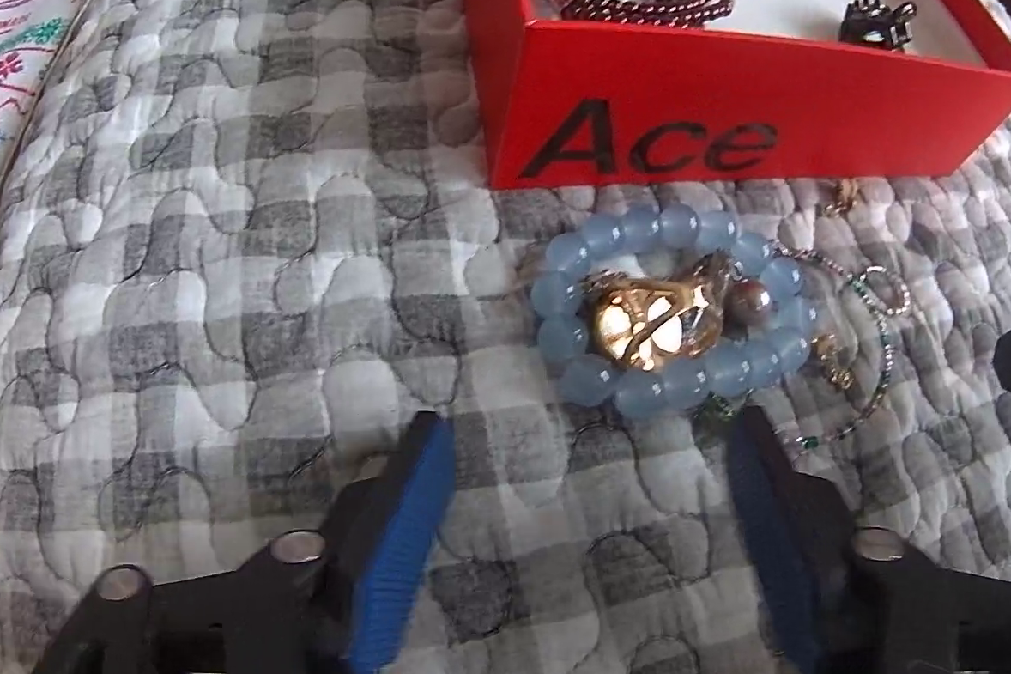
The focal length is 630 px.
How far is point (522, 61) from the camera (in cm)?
12.8
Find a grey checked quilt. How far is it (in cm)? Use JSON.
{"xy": [251, 248], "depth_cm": 13.7}
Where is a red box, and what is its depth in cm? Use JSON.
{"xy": [576, 100], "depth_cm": 14.3}
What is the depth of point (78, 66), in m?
0.15
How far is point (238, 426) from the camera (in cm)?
11.5
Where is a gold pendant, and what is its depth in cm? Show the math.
Pixel: (647, 322)
Edge pixels: (657, 279), (674, 360)
Size in the image = √((674 − 657)² + (360 − 279)²) = 83 px
Real size ≈ 2.0 cm
Distance = focal length × real size / size in the image = 630 × 2.0 / 83 = 15.2 cm
